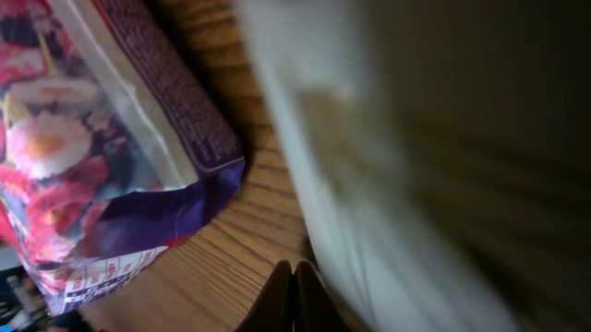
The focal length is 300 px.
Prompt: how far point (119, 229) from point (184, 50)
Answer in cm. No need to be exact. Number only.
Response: 6

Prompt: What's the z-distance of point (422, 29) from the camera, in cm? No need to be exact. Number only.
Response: 6

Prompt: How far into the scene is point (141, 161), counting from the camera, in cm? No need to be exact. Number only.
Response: 7

